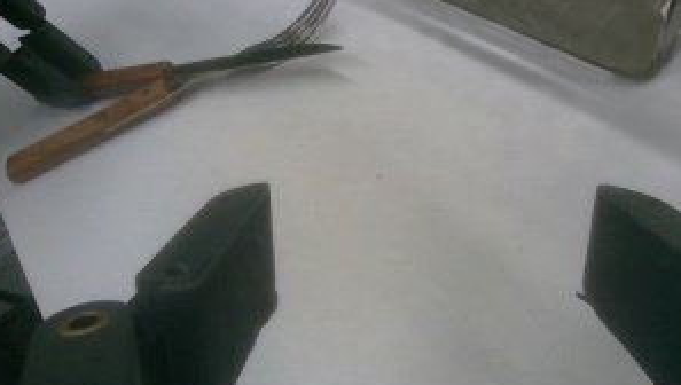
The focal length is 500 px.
Need to know if the knife located at x=232, y=63 is further from the camera than the point at x=97, y=63. (Y/N)
Answer: N.
Distance of the point at x=189, y=53 from the lens?
Answer: Somewhere near 30.9cm.
For this image, determine the depth of the point at x=656, y=225.
Answer: That's 7.7cm.
nearer the camera? the point at x=489, y=195 or the point at x=498, y=74
Answer: The point at x=489, y=195.
Distance of the point at x=136, y=244 from the lens?
Answer: 23.5cm.
What is the depth value of the point at x=583, y=17?
Answer: 18.9cm or so.
